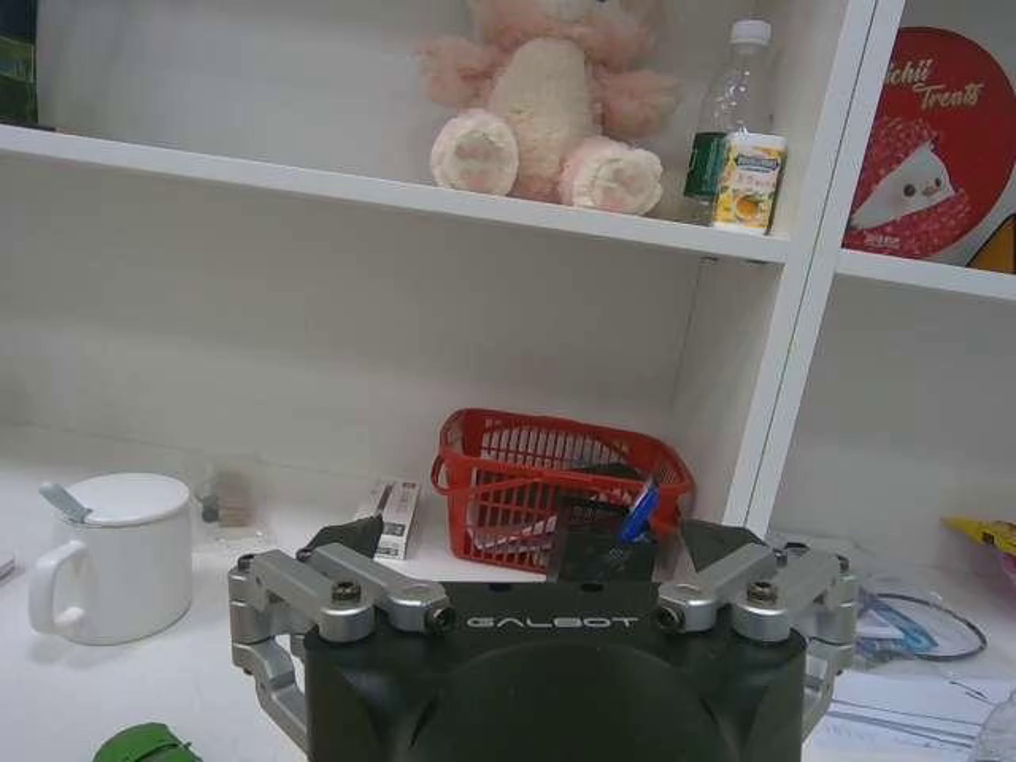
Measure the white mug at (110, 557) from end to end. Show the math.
True size ~ 12.1 cm
Endpoints: (110, 475), (110, 643)
Size in the image = 643 - 475 = 168 px
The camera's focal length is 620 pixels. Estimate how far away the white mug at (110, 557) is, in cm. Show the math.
Distance = focal length * true size / size in the image = 620 * 12.1 / 168 = 44.7 cm
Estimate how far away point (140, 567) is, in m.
0.432
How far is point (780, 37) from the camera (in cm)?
55.0
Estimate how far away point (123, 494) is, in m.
0.453
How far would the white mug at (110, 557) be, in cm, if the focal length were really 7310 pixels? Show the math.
Distance = focal length * true size / size in the image = 7310 * 12.1 / 168 = 526.5 cm
